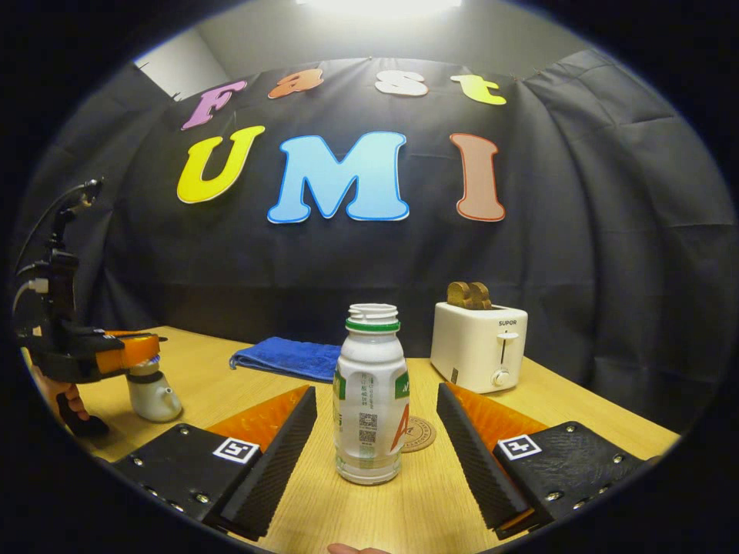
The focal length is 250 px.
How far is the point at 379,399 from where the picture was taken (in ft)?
0.500

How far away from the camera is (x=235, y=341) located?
0.613 meters

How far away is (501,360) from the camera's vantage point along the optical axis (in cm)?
33.8

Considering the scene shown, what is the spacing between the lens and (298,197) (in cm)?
57.5

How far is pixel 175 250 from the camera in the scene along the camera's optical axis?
590mm

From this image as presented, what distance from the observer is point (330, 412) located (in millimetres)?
316

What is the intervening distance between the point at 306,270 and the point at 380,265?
180 millimetres

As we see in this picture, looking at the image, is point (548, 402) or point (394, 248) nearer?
point (548, 402)

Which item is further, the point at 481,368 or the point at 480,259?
the point at 480,259

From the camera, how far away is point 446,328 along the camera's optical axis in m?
0.449

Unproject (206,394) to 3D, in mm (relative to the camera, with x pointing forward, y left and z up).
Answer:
(299, 275, -220)

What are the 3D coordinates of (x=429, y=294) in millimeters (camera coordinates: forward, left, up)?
(581, -145, -47)

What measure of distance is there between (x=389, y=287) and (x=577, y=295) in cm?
56.7

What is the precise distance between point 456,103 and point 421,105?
0.135 m

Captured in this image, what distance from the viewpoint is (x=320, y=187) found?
57.4 centimetres

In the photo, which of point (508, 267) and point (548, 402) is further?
point (508, 267)

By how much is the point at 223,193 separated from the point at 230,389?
58.9cm

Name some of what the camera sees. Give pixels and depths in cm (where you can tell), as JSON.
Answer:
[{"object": "coaster", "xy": [420, 433], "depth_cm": 25.4}, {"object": "bottle", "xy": [370, 395], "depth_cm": 15.3}, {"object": "table", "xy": [420, 507]}, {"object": "teapot", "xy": [152, 395]}]
